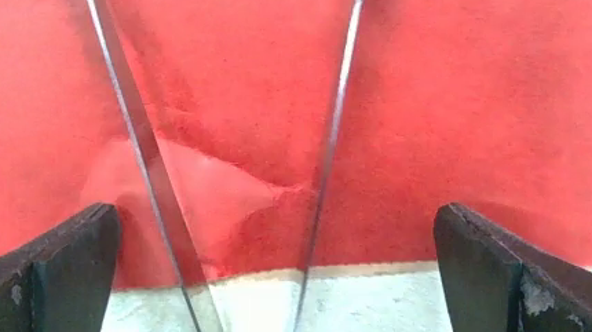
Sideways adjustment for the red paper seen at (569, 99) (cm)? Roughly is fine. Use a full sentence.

The off-center distance of the red paper seen at (569, 99) from the gripper centerline is 8 cm right.

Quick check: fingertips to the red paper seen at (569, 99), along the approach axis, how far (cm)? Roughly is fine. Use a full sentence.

In the gripper's forward direction, the gap from the tips to the red paper seen at (569, 99) measures 3 cm.

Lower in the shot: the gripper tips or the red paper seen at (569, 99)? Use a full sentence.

In the shot, the gripper tips appear lower than the red paper seen at (569, 99).

